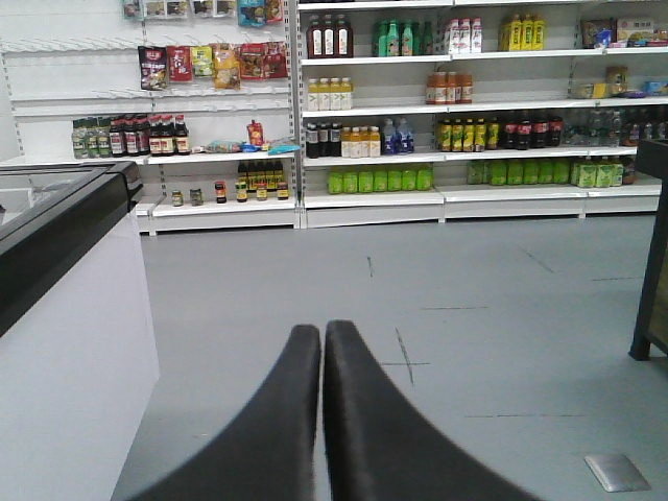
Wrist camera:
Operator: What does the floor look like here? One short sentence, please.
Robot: The floor is a smooth, pale grey surface with a few thin dark lines across it.
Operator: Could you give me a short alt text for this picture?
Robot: A store-like room with stocked white shelves along the back wall and a dark gripper in the foreground.
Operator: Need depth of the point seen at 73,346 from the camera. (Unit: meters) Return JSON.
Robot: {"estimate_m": 0.77}
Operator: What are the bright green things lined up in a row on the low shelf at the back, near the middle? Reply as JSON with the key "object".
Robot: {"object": "a row of bright green containers"}
